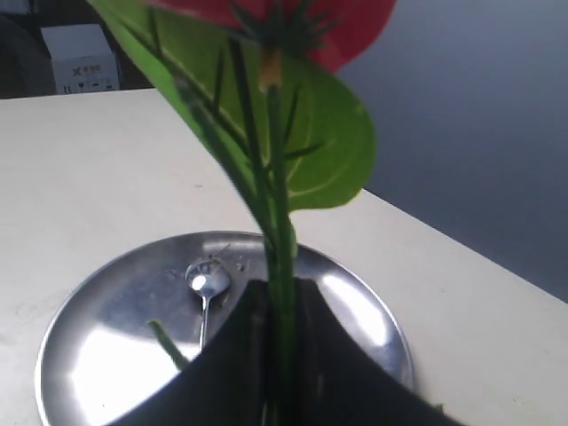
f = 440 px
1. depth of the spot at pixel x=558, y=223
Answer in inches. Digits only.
24
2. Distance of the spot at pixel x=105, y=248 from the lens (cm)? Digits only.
41
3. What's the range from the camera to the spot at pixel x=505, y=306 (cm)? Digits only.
40
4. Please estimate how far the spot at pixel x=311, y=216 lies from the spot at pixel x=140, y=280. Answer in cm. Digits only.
21
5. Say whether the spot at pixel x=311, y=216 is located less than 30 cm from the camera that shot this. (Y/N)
N
